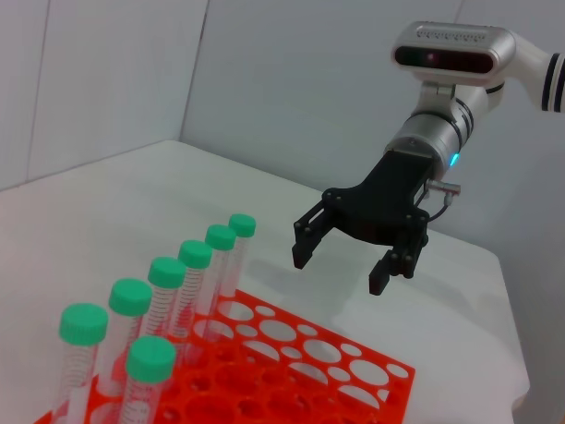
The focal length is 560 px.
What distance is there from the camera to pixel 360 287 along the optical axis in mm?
657

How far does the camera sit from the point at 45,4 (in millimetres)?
590

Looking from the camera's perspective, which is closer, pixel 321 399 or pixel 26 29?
pixel 321 399

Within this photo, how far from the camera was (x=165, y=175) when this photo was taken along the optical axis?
825mm

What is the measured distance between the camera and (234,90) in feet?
3.218

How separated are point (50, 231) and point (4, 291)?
121 millimetres

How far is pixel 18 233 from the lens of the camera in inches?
21.87

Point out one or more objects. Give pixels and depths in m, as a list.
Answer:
- seven standing tubes (192, 278): 0.368 m
- table (127, 200): 0.702 m
- rack (293, 357): 0.426 m

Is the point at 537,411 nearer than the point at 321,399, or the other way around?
the point at 321,399

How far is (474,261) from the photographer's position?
2.802 ft

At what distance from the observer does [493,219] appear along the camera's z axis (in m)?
0.941

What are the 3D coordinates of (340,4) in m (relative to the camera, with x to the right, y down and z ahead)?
(0.091, -0.330, 0.899)

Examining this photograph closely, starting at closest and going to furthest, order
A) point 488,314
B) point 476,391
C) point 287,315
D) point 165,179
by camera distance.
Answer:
point 287,315 < point 476,391 < point 488,314 < point 165,179

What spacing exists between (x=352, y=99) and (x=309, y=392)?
2.091 ft

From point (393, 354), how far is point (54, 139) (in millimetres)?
467

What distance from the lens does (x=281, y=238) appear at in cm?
72.6

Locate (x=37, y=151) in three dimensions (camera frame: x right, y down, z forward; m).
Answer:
(-0.289, -0.071, 0.666)

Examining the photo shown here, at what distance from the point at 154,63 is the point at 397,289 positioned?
48.7cm
